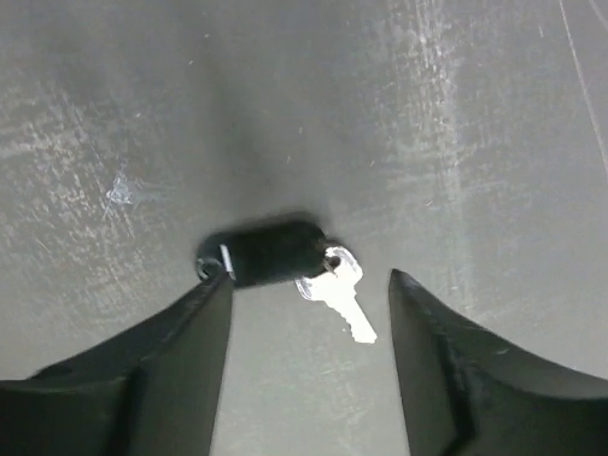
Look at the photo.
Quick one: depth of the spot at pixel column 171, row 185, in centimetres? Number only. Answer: 16.0
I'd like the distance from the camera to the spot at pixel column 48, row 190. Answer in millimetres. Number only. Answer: 155
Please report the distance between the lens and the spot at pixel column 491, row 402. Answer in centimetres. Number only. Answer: 6.4
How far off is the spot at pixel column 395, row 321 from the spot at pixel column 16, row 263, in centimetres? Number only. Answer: 13.2
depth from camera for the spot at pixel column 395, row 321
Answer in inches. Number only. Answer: 5.4
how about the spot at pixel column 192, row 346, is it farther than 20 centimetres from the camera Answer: No.
